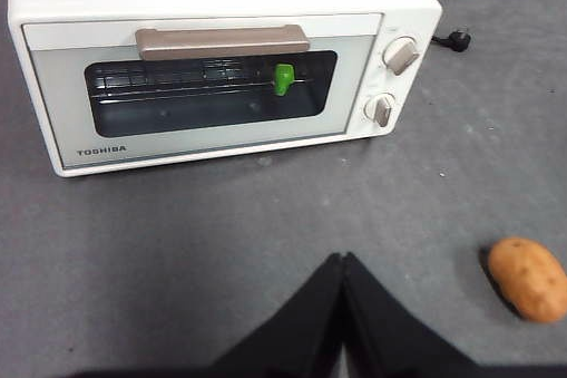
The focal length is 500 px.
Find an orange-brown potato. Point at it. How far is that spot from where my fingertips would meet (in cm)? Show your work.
Where the fingertips would meet: at (345, 289), depth ≈ 12.3 cm
Orange-brown potato: at (531, 279), depth ≈ 48.8 cm
Ahead = object depth - fingertip depth = 48.8 - 12.3 = 36.5 cm
Right of the fingertips ≈ 18.2 cm
Down from the fingertips ≈ 7.7 cm
Distance = √(ahead² + right² + down²) = √(36.5² + 18.2² + 7.7²) = 41.5 cm
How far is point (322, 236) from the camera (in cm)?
53.0
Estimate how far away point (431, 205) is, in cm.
59.1
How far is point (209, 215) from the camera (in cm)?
51.9
